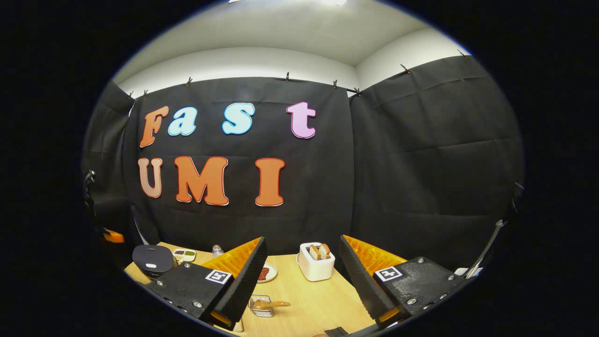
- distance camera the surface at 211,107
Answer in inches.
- Roughly 28.4 in.
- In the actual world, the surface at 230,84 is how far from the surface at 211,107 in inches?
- Roughly 8.7 in.
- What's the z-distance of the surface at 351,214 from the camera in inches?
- Roughly 37.5 in.
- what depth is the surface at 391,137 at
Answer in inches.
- Roughly 28.9 in.
